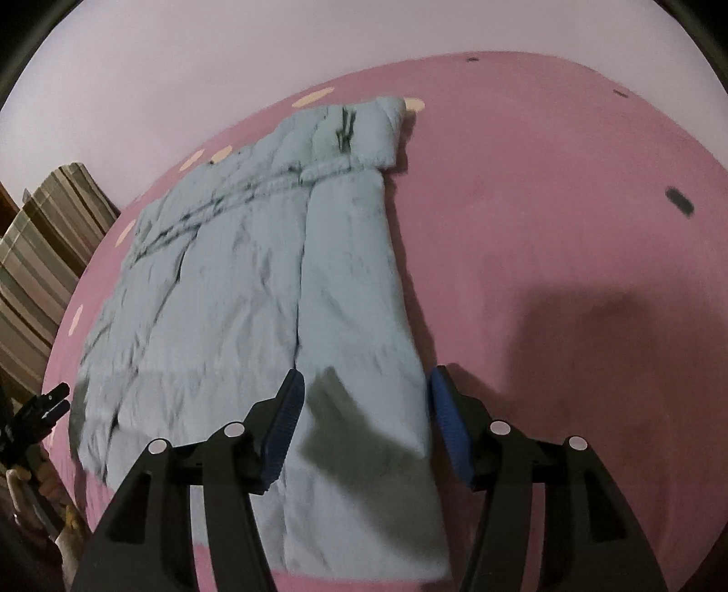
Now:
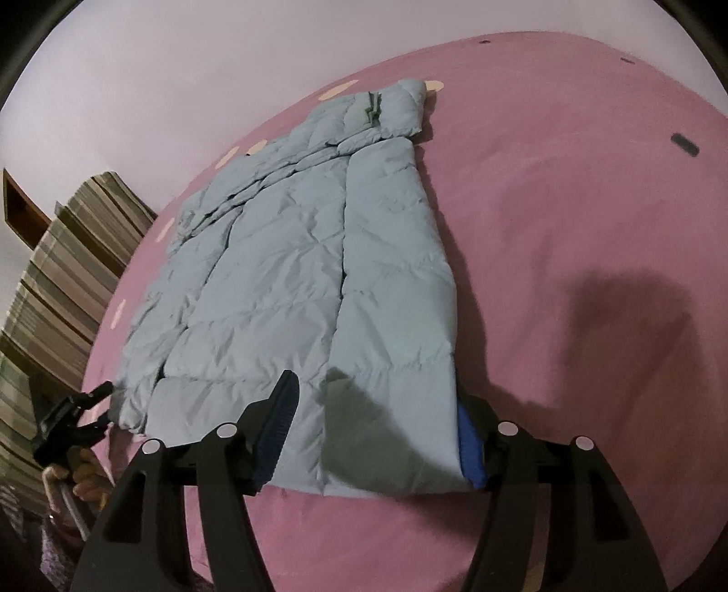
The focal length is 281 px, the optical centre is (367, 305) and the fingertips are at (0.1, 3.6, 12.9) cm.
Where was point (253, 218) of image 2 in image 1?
[206, 248]
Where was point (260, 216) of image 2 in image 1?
[213, 248]
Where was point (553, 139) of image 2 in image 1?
[538, 185]
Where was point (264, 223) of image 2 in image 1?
[217, 259]
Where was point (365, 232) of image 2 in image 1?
[324, 294]
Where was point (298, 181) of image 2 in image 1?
[255, 210]
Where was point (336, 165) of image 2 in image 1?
[297, 196]
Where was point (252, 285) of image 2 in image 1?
[202, 339]
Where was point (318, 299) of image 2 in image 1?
[269, 373]
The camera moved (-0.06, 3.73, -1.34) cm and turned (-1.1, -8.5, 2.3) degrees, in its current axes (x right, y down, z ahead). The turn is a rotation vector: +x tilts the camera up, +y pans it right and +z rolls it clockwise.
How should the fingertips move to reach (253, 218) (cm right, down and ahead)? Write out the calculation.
In image 1: (206, 248)
Lens distortion: too large to triangulate
Estimated depth ≈ 26.5 cm
Right of the camera ≈ -11.8 cm
Down from the camera ≈ -9.1 cm
Offset = (right, down, depth) - fingertips = (-11.8, -9.1, 26.5) - (0.1, 3.6, 12.9) = (-11.9, -12.7, 13.6) cm
Is that point where the fingertips would close? no
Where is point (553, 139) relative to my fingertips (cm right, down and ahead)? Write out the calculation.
In image 1: (538, 185)
Lens distortion: too large to triangulate
Estimated depth ≈ 15.6 cm
Right of the camera ≈ 14.8 cm
Down from the camera ≈ -13.3 cm
Offset = (right, down, depth) - fingertips = (14.8, -13.3, 15.6) - (0.1, 3.6, 12.9) = (14.7, -16.9, 2.7) cm
Is that point where the fingertips would close? no
